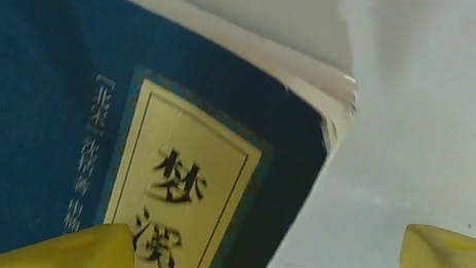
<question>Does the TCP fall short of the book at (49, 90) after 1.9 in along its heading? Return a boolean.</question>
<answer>False</answer>
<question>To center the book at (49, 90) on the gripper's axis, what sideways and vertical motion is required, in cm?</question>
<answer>left: 5.4 / up: 3.0</answer>
